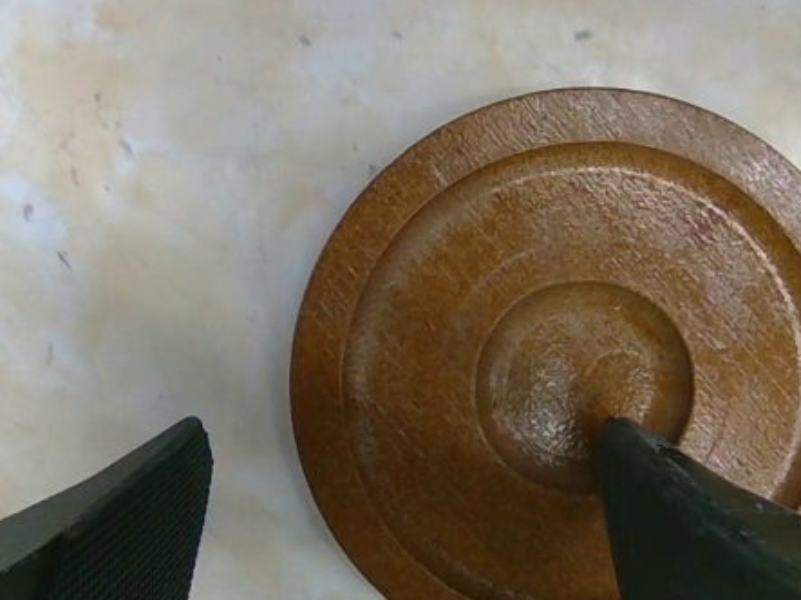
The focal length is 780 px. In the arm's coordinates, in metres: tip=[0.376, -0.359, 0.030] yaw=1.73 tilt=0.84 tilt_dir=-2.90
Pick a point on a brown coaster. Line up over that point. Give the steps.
Brown coaster: at (590, 266)
Spot straight below the gripper: (405, 435)
Error right in the picture ~ 0.035 m
Error up in the picture ~ 0.033 m
Picture right, in the arm's axes = (cos(yaw), sin(yaw)) = (cos(1.73), sin(1.73)) = (-0.159, 0.987)
Picture up, in the arm's axes = (-sin(yaw), cos(yaw)) = (-0.987, -0.159)
Move = error right * picture right + error up * picture up = 0.035 * (-0.159, 0.987) + 0.033 * (-0.987, -0.159) = (-0.038, 0.029) m
Target = tip + move = (0.376, -0.359) + (-0.038, 0.029) = (0.338, -0.330) m
Distance to move = sqrt((-0.038)**2 + 0.029**2) = 0.048 m
Already lined up (within 0.02 m)? 0.048 >= 0.02, so no
